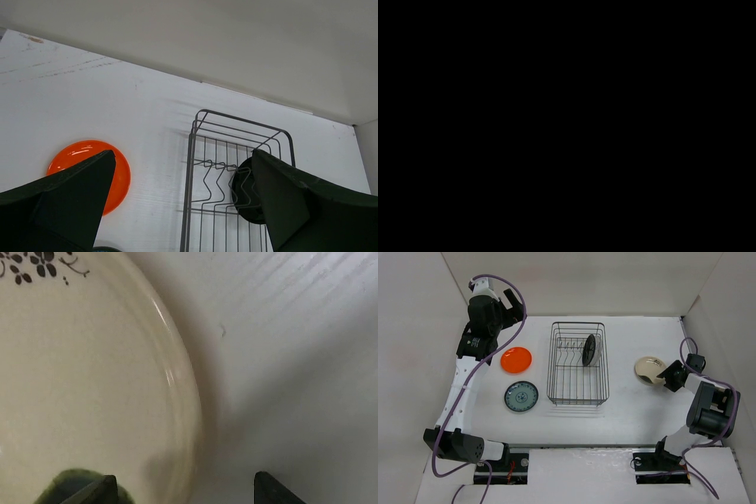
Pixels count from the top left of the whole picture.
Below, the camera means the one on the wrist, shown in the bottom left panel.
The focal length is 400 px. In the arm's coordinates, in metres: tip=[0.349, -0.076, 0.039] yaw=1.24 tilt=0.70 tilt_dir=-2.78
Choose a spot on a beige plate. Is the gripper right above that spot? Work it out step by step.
Beige plate: at (59, 379)
Going straight down, the gripper lands at: (187, 480)
Offset right in the image ≈ -0.065 m
Offset up in the image ≈ 0.032 m
Image right, in the arm's axes = (cos(yaw), sin(yaw)) = (cos(1.24), sin(1.24)) = (0.325, 0.946)
Image up, in the arm's axes = (-sin(yaw), cos(yaw)) = (-0.946, 0.325)
Move = offset right · image right + offset up · image up = -0.065 · (0.325, 0.946) + 0.032 · (-0.946, 0.325) = (-0.051, -0.051) m
Goal = tip + move = (0.349, -0.076) + (-0.051, -0.051) = (0.298, -0.127) m
Length of the move = √((-0.051)² + (-0.051)²) = 0.072 m
Lined up (within 0.02 m)? 0.072 ≥ 0.02, so no
